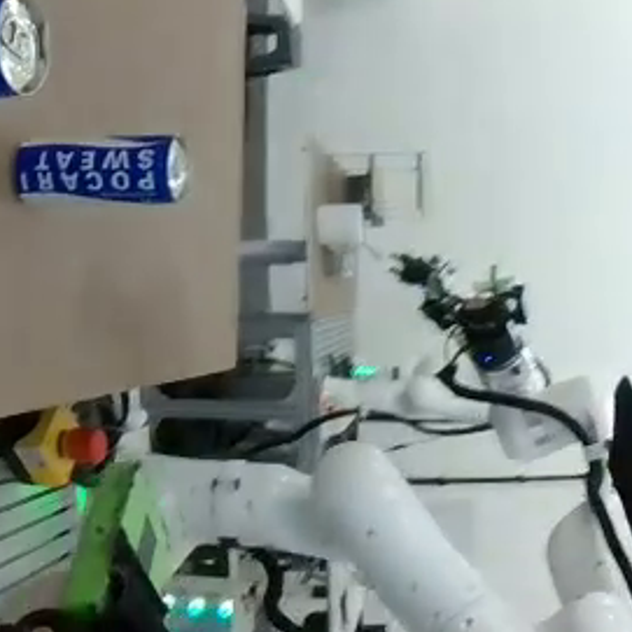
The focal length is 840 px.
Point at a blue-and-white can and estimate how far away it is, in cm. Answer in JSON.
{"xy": [124, 169], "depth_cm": 60.5}
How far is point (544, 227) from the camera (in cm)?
477.0
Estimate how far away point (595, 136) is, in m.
4.723
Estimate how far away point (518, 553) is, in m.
4.162
